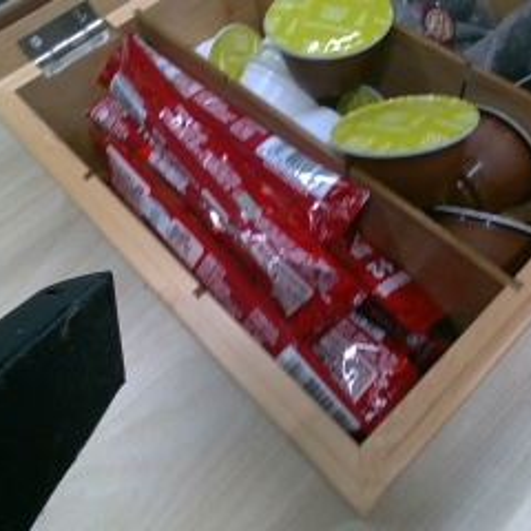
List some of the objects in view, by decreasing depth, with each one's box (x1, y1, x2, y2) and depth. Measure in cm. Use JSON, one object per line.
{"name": "white plastic cup", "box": [254, 38, 292, 80], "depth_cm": 23.9}
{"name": "white plastic cup", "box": [239, 58, 319, 117], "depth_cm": 22.7}
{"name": "white plastic cup", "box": [294, 106, 341, 144], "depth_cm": 21.2}
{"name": "red stick packet", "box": [356, 299, 460, 374], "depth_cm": 18.4}
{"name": "red stick packet", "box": [332, 232, 445, 334], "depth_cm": 18.3}
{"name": "red stick packet", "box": [100, 35, 369, 243], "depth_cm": 16.9}
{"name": "red stick packet", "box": [310, 312, 420, 434], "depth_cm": 16.9}
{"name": "red stick packet", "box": [104, 139, 292, 352], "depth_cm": 16.7}

